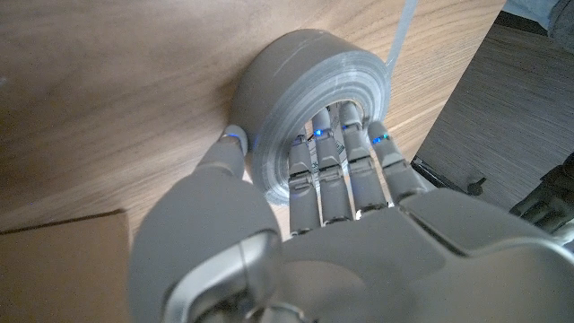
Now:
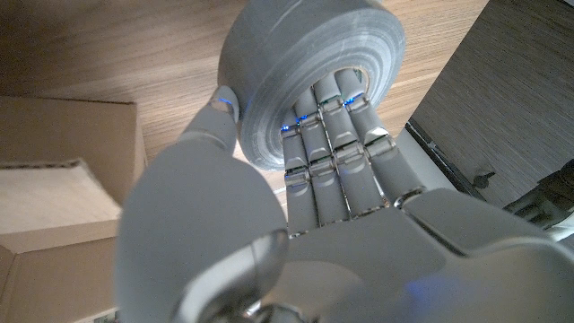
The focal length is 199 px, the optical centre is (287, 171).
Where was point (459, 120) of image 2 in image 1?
[439, 134]
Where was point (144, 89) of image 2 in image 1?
[127, 189]
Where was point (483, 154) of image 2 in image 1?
[470, 162]
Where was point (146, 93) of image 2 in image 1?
[132, 193]
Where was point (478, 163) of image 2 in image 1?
[466, 171]
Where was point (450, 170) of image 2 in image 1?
[442, 182]
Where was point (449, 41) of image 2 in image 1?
[456, 70]
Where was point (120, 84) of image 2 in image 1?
[90, 192]
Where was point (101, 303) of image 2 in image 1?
out of view
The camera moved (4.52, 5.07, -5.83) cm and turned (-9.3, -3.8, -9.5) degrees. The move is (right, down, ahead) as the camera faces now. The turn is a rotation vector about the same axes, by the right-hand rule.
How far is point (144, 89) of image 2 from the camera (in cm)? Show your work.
Same point in image 1: (127, 189)
Lens distortion: small, but non-square pixels can throw off triangulation
Estimated depth ≈ 21.8 cm
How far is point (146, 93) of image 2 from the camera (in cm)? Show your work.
Same point in image 1: (132, 193)
Lens distortion: small, but non-square pixels can throw off triangulation
Estimated depth ≈ 22.2 cm
